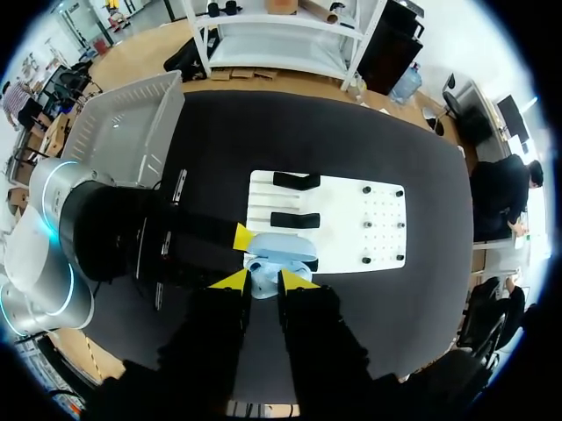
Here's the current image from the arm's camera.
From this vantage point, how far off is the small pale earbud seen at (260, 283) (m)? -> 0.117 meters
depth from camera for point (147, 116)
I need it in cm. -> 32.7 centimeters
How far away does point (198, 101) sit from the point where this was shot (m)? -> 0.331 meters
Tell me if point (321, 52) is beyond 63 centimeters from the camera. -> yes
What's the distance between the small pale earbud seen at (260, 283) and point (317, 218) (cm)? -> 15.2 centimeters
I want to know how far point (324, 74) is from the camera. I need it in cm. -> 114.4 centimeters
